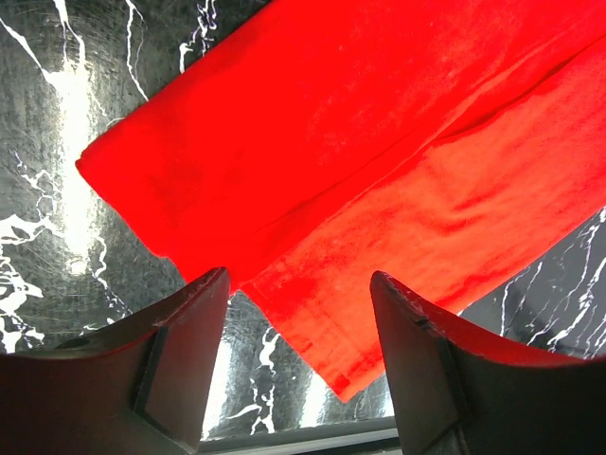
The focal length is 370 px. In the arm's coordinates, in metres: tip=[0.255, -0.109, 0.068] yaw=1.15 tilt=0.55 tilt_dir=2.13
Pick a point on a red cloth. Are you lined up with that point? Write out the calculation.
Red cloth: at (419, 141)
Where the gripper would land: (267, 227)
Offset right in the image ≈ 0.085 m
Offset up in the image ≈ 0.042 m
Image right, in the arm's axes = (cos(yaw), sin(yaw)) = (cos(1.15), sin(1.15)) = (0.408, 0.913)
Image up, in the arm's axes = (-sin(yaw), cos(yaw)) = (-0.913, 0.408)
Move = offset right × image right + offset up × image up = 0.085 × (0.408, 0.913) + 0.042 × (-0.913, 0.408) = (-0.004, 0.095) m
New position = tip + move = (0.255, -0.109) + (-0.004, 0.095) = (0.251, -0.014) m
Length of the move = √((-0.004)² + 0.095²) = 0.095 m
Lined up (within 0.02 m)? 0.095 ≥ 0.02, so no
